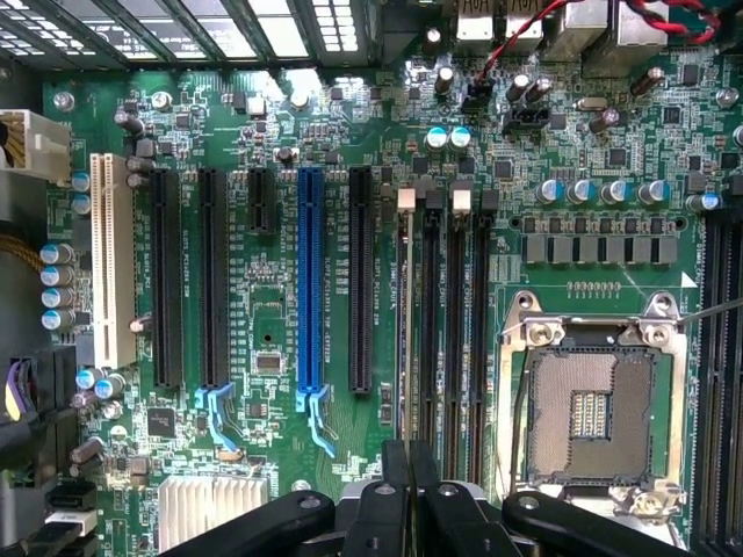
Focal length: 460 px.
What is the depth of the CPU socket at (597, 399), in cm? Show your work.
Real size ≈ 7.8 cm
Edge pixels: (497, 390), (684, 408)
Size in pixels = sqrt((684 - 497)^2 + (408 - 390)^2) = 188 px
Distance = focal length * real size / size in pixels = 460 * 7.8 / 188 = 19.1 cm
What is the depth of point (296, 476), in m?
0.196
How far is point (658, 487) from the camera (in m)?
0.188
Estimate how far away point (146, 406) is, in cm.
19.8
